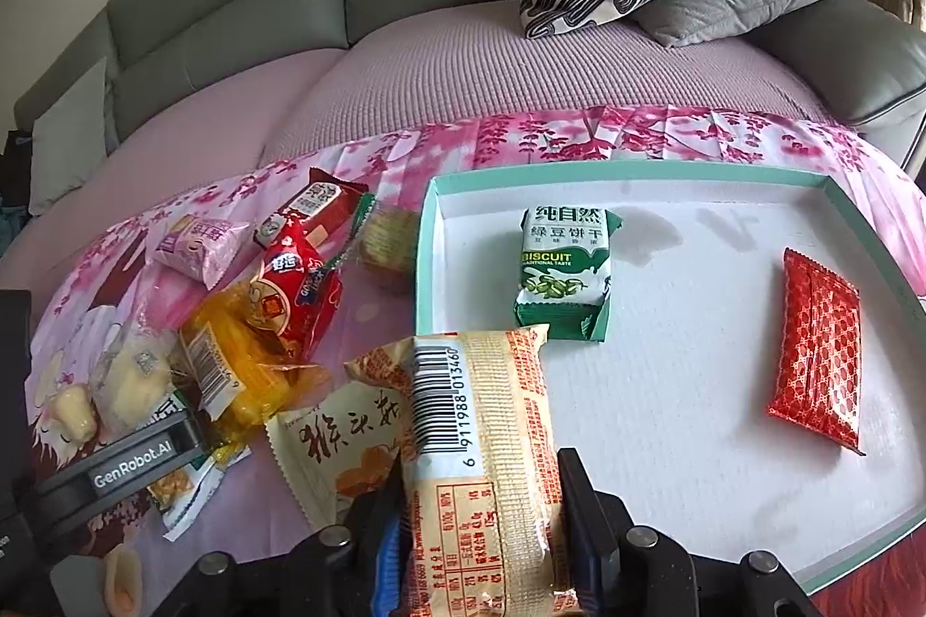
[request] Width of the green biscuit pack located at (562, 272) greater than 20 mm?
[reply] Yes
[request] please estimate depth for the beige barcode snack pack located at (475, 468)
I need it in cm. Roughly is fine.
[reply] Roughly 9 cm
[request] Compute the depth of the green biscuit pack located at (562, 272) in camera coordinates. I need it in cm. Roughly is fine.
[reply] Roughly 18 cm
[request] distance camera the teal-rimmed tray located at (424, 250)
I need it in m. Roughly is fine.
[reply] Roughly 0.19 m
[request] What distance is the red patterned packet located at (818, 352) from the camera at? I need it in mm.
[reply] Roughly 157 mm
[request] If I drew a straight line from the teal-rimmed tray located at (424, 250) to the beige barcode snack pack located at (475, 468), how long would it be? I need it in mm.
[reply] Roughly 128 mm
